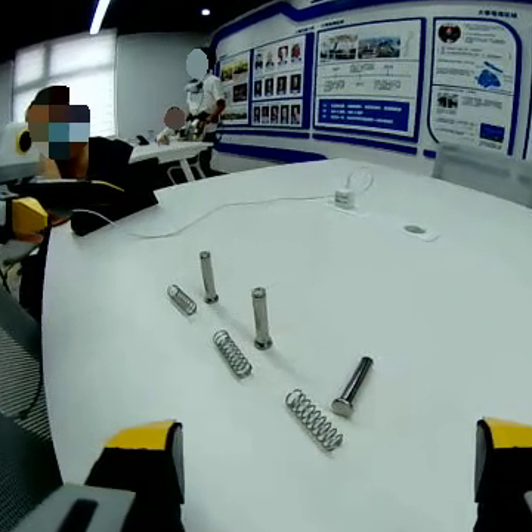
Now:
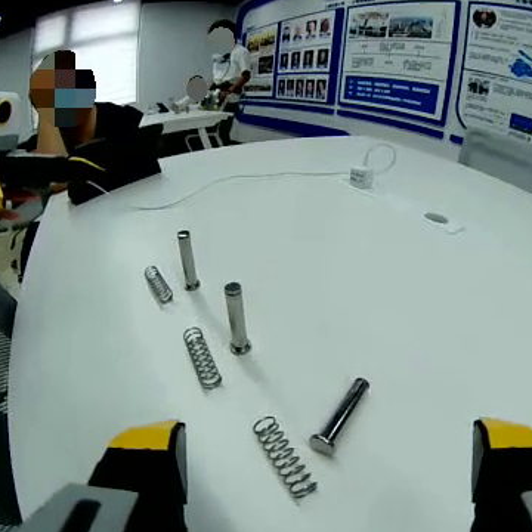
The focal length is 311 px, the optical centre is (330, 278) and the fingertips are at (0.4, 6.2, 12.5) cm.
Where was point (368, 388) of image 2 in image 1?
[372, 364]
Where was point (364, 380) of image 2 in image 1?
[368, 358]
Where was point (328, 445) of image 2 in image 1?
[348, 406]
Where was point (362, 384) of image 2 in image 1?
[368, 362]
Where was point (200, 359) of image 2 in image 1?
[231, 355]
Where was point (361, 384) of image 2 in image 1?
[366, 362]
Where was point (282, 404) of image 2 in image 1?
[305, 381]
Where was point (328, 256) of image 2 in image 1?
[326, 268]
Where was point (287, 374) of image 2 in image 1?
[305, 360]
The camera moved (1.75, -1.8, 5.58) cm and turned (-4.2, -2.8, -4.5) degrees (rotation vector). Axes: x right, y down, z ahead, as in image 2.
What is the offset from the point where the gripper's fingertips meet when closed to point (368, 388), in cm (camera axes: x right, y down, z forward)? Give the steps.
In image 1: (372, 364)
Lens distortion: small
Without the rotation = (372, 364) rotated by (4.2, 2.8, 4.5) degrees = (381, 344)
Shift in y = 344 - 388 = -44 px
Pixels from centre = 344 - 278 = 66 px
Depth = (focal length × move down - pixels from centre × move ahead) / shift = (311 × (-1.8) - 66 × 5.58) / (-44) = (-559.8 - 368.28) / (-44) = -928.08 / (-44) = 21.1 cm
Right of the camera ≈ 2.7 cm
Down from the camera ≈ 7.9 cm
Offset = (right, down, depth) - fingertips = (2.7, 7.9, 21.1) - (0.4, 6.2, 12.5) = (2.3, 1.7, 8.6) cm
Would the fingertips close on that exact spot? no
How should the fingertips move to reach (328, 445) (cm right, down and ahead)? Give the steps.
In image 1: (348, 406)
Lens distortion: too large to triangulate
Estimated depth ≈ 15.8 cm
Right of the camera ≈ -0.1 cm
Down from the camera ≈ 9.5 cm
Offset = (right, down, depth) - fingertips = (-0.1, 9.5, 15.8) - (0.4, 6.2, 12.5) = (-0.5, 3.3, 3.3) cm
Would the fingertips close on that exact spot? no
